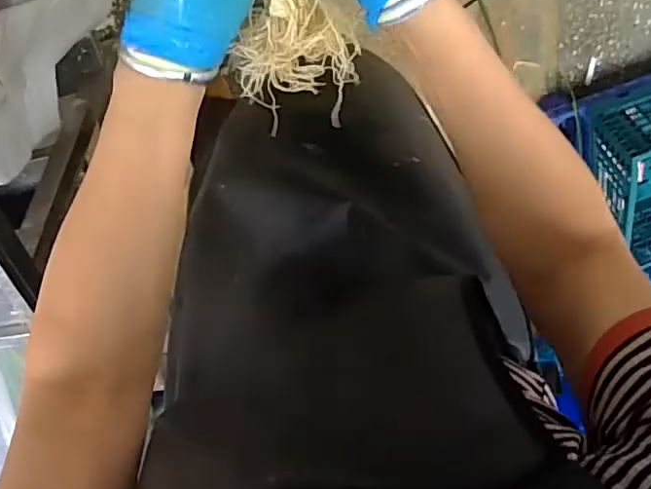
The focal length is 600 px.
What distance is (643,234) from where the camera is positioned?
5.359 feet

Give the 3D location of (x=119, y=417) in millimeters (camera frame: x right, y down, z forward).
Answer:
(-118, 107, 334)

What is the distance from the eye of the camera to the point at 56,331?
333 mm

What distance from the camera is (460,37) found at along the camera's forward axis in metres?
0.33

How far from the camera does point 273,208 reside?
607 mm

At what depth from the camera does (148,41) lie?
330 millimetres

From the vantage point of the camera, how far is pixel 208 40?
340mm

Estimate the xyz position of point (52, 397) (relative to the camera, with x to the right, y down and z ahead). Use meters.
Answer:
(-0.156, 0.096, 0.320)

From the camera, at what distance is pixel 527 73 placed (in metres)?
1.46

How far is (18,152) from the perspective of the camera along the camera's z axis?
2.293ft

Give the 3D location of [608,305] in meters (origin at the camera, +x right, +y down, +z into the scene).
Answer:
(0.173, 0.043, 0.338)

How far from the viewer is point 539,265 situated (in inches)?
14.93
